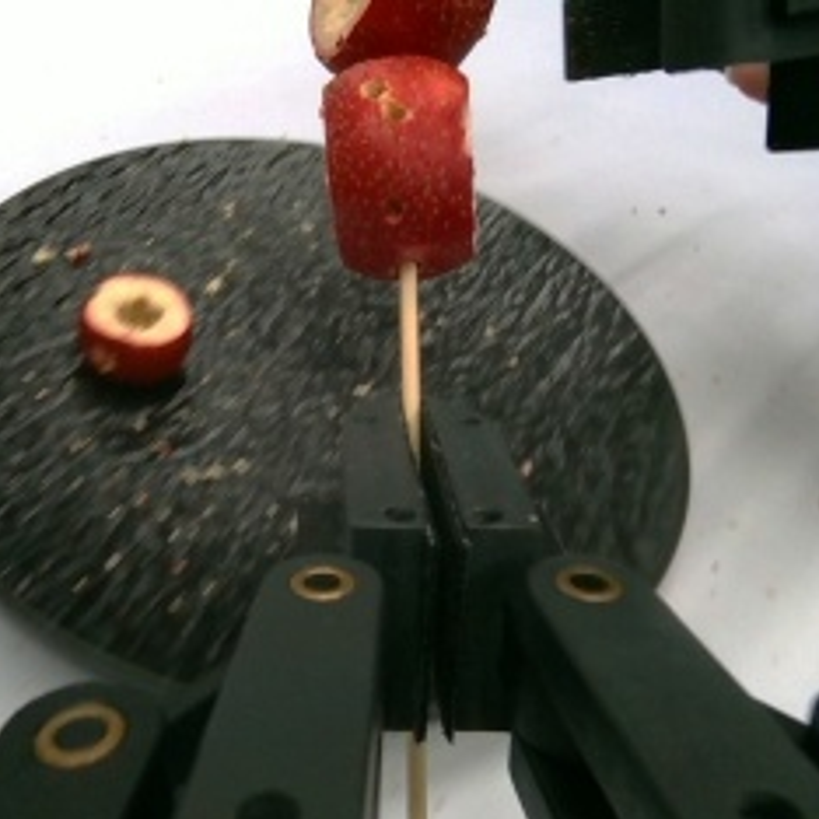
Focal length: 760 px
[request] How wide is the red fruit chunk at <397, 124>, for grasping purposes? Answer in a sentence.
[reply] Width-wise, the red fruit chunk at <397, 124> comes in at 0.019 m.
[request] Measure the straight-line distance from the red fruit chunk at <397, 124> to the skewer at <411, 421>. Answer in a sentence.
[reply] The skewer at <411, 421> lies at a distance from the red fruit chunk at <397, 124> of about 0.039 m.
